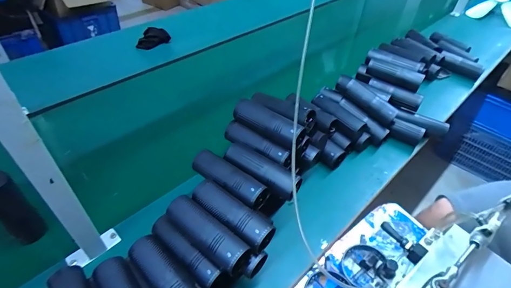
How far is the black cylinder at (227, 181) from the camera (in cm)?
61.7
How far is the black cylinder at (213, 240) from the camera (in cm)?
53.5
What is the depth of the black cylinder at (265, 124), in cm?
66.0
